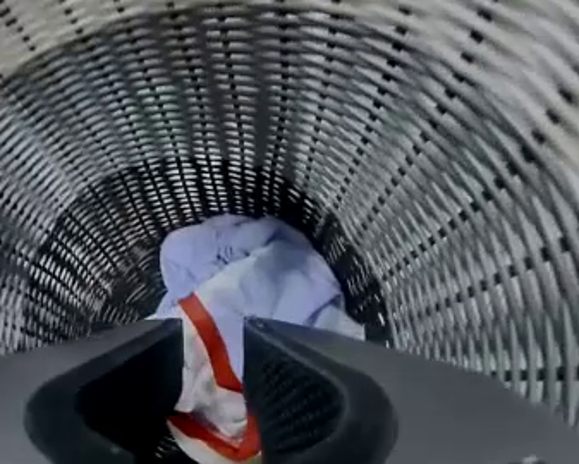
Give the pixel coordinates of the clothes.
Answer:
[249, 274]

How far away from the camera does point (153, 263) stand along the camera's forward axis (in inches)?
13.17

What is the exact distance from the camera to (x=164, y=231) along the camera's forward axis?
322 mm

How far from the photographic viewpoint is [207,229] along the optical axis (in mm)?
312

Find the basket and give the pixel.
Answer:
[483,102]

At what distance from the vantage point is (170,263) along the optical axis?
30.5 cm
